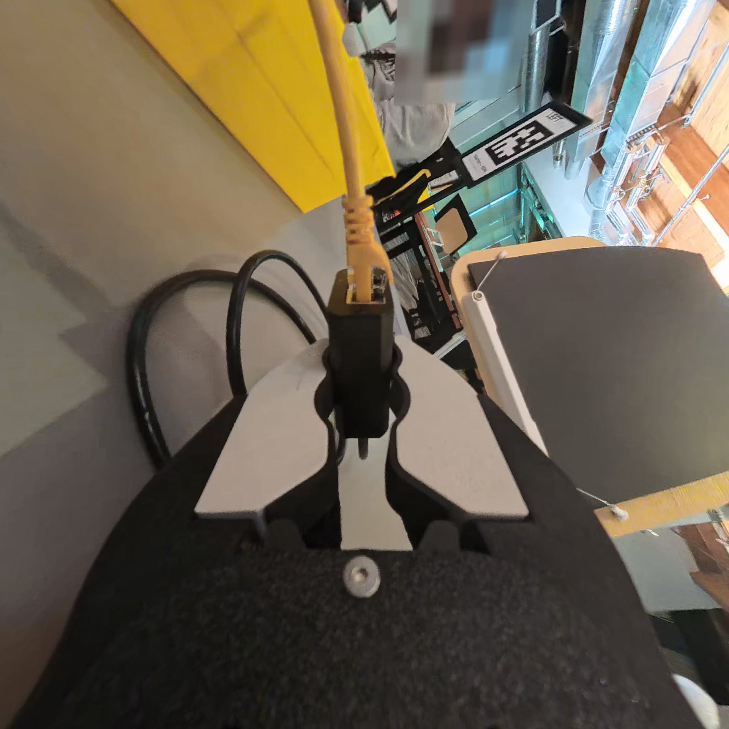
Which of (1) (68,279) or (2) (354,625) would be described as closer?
(2) (354,625)

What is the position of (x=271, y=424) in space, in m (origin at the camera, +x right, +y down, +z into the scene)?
(-0.025, 0.016, 0.083)

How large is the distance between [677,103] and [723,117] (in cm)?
63.6

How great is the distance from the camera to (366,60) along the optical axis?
94.4cm

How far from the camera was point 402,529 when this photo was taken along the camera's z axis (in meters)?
0.28

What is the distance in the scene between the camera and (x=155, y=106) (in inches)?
7.22

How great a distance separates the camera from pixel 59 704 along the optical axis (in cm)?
4.0

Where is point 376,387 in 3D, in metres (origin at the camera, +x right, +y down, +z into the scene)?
(0.004, 0.008, 0.105)

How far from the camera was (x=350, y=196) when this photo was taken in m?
0.09

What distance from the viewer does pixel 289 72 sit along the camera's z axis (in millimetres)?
214

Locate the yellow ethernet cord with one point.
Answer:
[357,221]

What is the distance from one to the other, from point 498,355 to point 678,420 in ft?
0.71

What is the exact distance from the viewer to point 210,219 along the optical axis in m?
0.19

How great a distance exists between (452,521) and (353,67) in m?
0.46

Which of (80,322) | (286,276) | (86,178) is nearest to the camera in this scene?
(80,322)

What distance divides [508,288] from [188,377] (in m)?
0.35

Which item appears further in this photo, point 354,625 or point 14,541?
point 14,541

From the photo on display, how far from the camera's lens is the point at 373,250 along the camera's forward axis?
0.302 ft

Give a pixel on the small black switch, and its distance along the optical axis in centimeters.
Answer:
(360, 355), 9.9 centimeters
